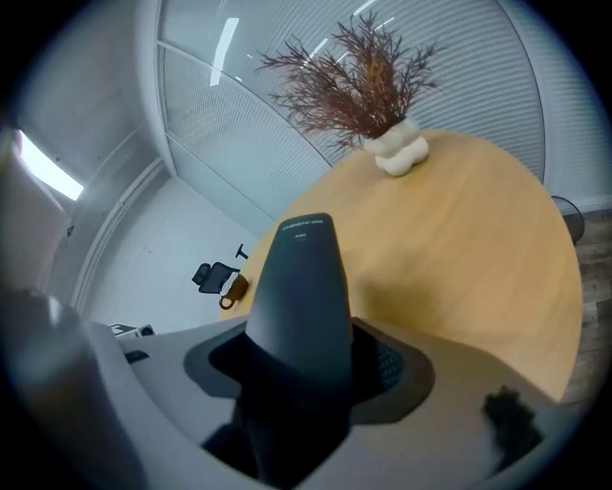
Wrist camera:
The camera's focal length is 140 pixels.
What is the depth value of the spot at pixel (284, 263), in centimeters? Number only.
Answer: 9.8
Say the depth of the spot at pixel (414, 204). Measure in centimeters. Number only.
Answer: 16.5
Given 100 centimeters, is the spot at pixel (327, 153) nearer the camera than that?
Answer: Yes.
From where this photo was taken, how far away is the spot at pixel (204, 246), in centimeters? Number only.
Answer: 210.1
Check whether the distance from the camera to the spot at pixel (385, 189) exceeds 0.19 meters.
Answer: Yes.
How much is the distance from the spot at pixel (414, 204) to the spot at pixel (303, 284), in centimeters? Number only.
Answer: 18.3
